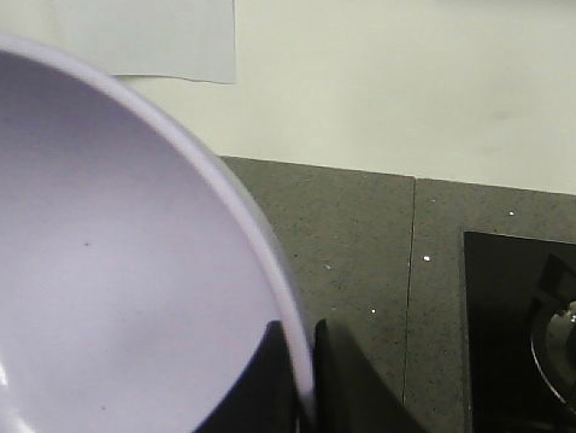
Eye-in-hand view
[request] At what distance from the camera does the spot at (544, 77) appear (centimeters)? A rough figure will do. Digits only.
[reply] 69
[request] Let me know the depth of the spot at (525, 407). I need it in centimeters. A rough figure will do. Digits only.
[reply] 54
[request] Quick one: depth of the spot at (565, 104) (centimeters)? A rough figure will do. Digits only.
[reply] 71
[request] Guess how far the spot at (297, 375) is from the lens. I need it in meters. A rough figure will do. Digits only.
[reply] 0.10
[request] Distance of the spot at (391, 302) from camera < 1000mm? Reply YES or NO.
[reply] YES
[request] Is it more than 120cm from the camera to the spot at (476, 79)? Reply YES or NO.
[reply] NO
